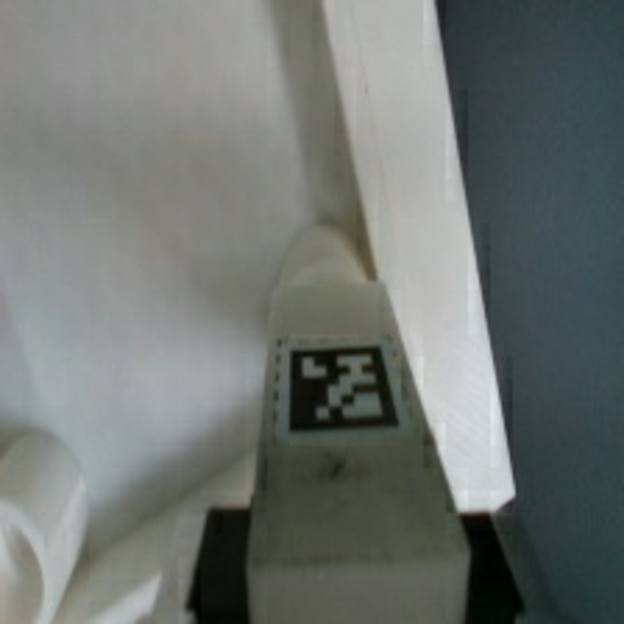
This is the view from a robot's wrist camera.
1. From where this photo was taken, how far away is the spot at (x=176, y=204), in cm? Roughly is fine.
15 centimetres.
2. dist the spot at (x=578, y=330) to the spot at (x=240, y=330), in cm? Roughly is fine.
12 centimetres.
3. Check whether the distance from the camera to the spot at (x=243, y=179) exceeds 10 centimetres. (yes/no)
Yes.
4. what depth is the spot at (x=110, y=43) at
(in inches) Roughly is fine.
6 inches.
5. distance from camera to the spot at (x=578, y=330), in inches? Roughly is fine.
6 inches.
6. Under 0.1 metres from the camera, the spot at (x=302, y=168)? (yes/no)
No.
